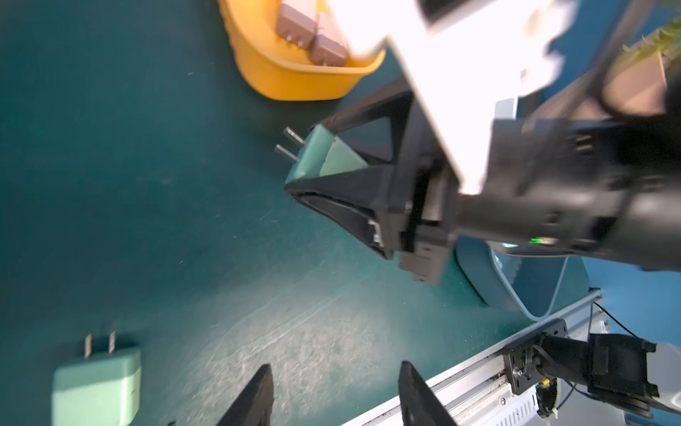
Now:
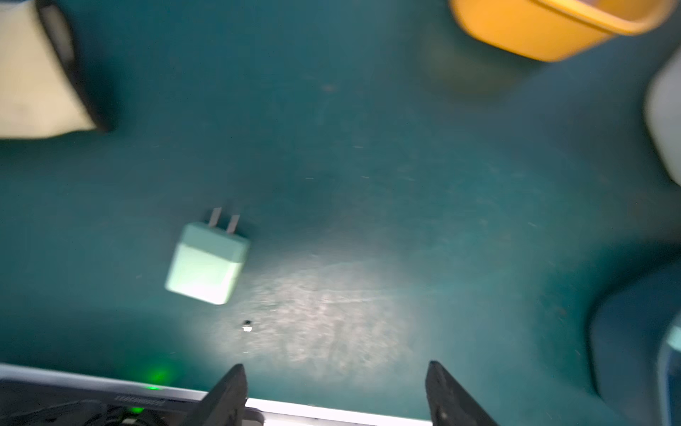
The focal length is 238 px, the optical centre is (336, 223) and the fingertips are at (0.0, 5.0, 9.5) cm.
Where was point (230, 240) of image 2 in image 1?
[113, 359]
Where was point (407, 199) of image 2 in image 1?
[279, 237]
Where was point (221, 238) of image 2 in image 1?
[102, 362]
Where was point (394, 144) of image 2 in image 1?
[248, 200]
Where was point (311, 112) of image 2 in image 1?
[158, 205]
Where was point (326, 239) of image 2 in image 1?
[219, 305]
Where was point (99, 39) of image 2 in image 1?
out of view
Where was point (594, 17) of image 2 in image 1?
[343, 71]
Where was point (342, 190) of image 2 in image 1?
[217, 257]
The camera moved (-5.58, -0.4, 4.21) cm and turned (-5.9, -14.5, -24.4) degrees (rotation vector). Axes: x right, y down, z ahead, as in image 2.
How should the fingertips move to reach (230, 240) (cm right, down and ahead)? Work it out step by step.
Match in image 1: (113, 359)
Lens distortion: small
Without the rotation = (113, 359) rotated by (5.9, 14.5, 24.4) degrees = (187, 238)
Disparity in x = 187 - 230 = -43 px
Pixels from centre = 187 - 336 = -149 px
Depth = (focal length × move right - pixels from centre × move ahead) / disparity = (238 × (-5.58) - (-149) × 4.21) / (-43) = (-1328.04 - (-627.29)) / (-43) = -700.75 / (-43) = 16.3 cm
Right of the camera ≈ -7.3 cm
Down from the camera ≈ 1.0 cm
From the fingertips = (right, down, depth) - fingertips = (-7.3, 1.0, 16.3) - (0.0, 5.0, 9.5) = (-7.3, -4.0, 6.8) cm
Between the fingers? no
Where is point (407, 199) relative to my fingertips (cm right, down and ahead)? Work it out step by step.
Match in image 1: (279, 237)
Lens distortion: small
Without the rotation = (279, 237) rotated by (5.9, 14.5, 24.4) degrees = (343, 201)
Disparity in x = 343 - 407 = -64 px
Pixels from centre = 343 - 336 = 7 px
Depth = (focal length × move right - pixels from centre × move ahead) / disparity = (238 × (-5.58) - 7 × 4.21) / (-64) = (-1328.04 - 29.47) / (-64) = -1357.51 / (-64) = 21.2 cm
Right of the camera = (x - centre x) × depth / focal length = (407 - 336) × 21.2 / 238 = 6.3 cm
Down from the camera = (y - centre y) × depth / focal length = (199 - 223) × 21.2 / 238 = -2.1 cm
From the fingertips = (right, down, depth) - fingertips = (6.3, -2.1, 21.2) - (0.0, 5.0, 9.5) = (6.3, -7.1, 11.7) cm
Between the fingers? no
